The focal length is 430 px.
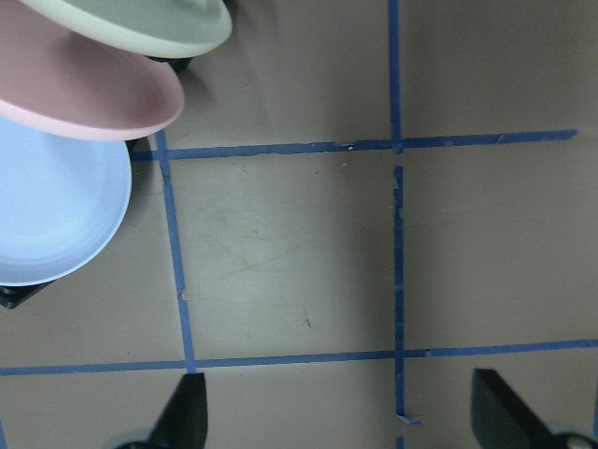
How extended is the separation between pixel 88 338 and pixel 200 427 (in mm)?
429

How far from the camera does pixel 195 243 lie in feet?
1.562

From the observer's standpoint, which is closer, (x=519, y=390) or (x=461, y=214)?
(x=461, y=214)

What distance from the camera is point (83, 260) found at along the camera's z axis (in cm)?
41.6

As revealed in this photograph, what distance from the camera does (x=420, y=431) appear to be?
0.534m

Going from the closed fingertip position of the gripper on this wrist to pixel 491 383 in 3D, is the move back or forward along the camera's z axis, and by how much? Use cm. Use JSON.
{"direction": "back", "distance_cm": 2.8}

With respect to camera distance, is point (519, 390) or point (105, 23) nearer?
point (105, 23)

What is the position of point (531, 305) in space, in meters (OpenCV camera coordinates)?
(0.261, 0.093, 0.494)

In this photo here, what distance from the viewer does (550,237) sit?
0.474 metres

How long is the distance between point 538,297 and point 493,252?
0.079 meters

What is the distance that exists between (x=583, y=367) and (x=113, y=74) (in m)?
0.598

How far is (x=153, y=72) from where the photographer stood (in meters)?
0.394

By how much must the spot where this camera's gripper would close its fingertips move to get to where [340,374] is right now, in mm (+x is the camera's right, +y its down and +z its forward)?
(33, 121, 355)

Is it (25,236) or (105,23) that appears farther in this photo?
(25,236)

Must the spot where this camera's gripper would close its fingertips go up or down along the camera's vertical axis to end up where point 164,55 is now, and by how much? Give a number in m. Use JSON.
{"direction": "up", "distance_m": 0.172}

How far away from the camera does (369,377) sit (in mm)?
516

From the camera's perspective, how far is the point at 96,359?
509 mm

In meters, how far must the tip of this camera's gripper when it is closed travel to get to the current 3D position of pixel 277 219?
0.318

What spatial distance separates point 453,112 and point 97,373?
49.9cm

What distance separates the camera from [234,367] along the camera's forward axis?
0.513 m

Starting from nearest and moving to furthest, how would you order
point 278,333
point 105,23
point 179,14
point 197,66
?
point 105,23, point 179,14, point 197,66, point 278,333

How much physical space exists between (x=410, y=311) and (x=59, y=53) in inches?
16.88

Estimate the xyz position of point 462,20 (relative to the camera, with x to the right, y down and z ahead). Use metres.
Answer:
(0.156, -0.198, 0.420)

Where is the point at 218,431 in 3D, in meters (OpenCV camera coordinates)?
(-0.105, 0.257, 0.533)

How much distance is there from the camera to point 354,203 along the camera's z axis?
1.527 ft

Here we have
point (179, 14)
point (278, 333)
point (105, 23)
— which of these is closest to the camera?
point (105, 23)

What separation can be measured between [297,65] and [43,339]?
42.3 centimetres
